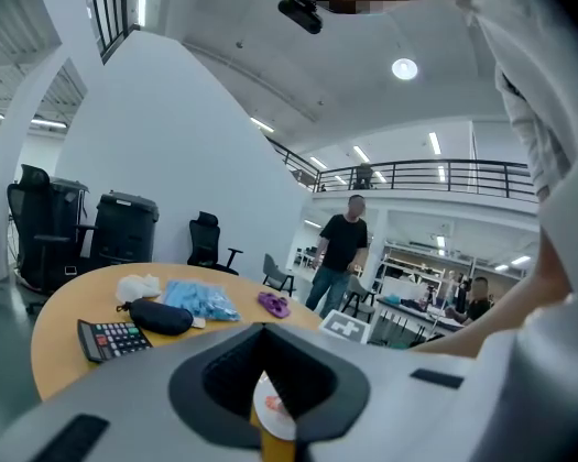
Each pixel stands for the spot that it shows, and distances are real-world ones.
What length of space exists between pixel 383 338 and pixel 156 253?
3314 mm

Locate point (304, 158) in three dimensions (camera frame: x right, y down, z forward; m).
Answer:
(0.538, -2.379, 5.316)

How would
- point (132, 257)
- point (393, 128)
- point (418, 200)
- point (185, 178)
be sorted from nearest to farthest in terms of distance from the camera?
point (132, 257) < point (185, 178) < point (418, 200) < point (393, 128)

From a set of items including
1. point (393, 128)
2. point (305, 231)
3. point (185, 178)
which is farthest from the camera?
point (305, 231)

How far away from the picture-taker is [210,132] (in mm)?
1998

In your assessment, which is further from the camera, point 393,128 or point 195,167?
point 393,128

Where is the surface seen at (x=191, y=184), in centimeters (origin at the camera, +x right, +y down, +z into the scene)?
(-127.1, -63.9, 192.6)

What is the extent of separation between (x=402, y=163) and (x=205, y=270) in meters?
4.735

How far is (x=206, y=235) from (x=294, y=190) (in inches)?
81.98

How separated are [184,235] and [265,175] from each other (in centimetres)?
169.7

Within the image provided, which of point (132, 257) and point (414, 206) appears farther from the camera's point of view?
point (414, 206)

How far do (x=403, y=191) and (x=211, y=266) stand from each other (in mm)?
3854

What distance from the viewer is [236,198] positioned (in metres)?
2.472

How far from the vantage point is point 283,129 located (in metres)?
4.699

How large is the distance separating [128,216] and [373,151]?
17.765 feet

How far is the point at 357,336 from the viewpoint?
18.3 centimetres

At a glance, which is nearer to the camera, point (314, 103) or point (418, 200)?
point (418, 200)

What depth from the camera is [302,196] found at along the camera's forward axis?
3679mm

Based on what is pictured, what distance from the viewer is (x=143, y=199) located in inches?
49.18

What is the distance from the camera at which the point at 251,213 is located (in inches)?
107.28

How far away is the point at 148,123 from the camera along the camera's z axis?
138.3cm

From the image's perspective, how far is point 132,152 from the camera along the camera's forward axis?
52.19 inches

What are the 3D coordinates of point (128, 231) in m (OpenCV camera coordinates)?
(-1.376, -0.018, 1.049)
